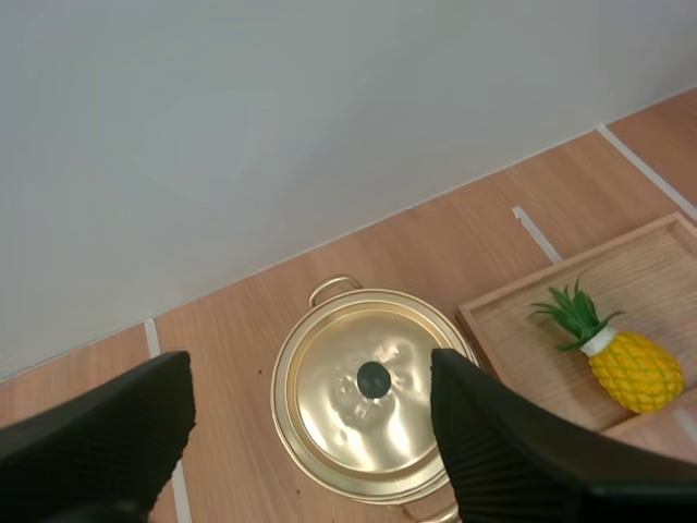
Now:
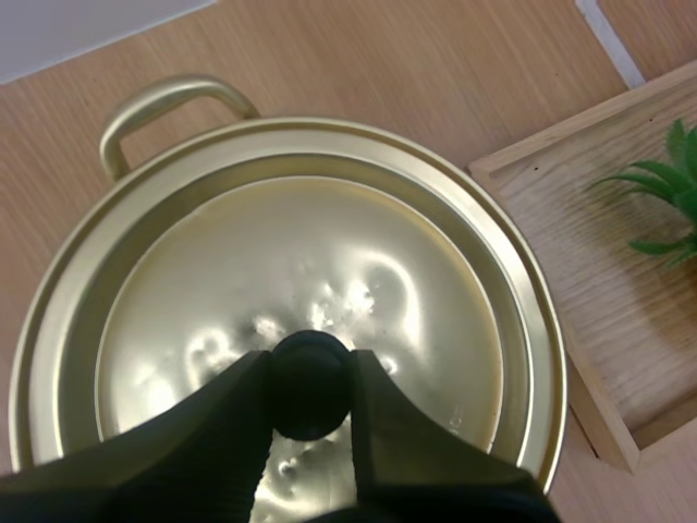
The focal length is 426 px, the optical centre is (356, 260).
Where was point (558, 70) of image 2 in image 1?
[514, 258]
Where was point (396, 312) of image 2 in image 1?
[407, 361]
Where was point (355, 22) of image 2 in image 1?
[408, 241]
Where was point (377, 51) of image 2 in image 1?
[419, 254]
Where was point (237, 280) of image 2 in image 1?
[351, 346]
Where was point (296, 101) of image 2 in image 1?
[379, 278]
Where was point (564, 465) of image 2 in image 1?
hidden
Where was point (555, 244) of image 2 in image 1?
[511, 346]
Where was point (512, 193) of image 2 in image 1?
[486, 320]
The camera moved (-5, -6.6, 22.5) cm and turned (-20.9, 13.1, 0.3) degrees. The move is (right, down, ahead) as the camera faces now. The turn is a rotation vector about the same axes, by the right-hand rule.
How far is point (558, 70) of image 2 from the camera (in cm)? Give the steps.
Match in image 1: (514, 258)
Lens distortion: small
Without the rotation = (514, 258) rotated by (20.9, -13.1, -0.3) degrees = (416, 99)
Disparity in x = 416 − 558 = -142 px
Pixels from centre = 416 − 356 = 60 px
Depth = (focal length × move right − pixels from centre × move ahead) / disparity = (426 × (-5) − 60 × 22.5) / (-142) = (-2130 − 1350) / (-142) = -3480 / (-142) = 24.5 cm
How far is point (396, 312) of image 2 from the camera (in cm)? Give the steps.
Match in image 1: (407, 361)
Lens distortion: small
Without the rotation = (407, 361) rotated by (20.9, -13.1, -0.3) degrees = (308, 203)
Disparity in y = 203 − 312 = -109 px
Pixels from centre = 203 − 260 = -57 px
Depth = (focal length × move down − pixels from centre × move ahead) / disparity = (426 × (-6.6) − (-57) × 22.5) / (-109) = (-2811.6 − (-1282.5)) / (-109) = -1529.1 / (-109) = 14.0 cm
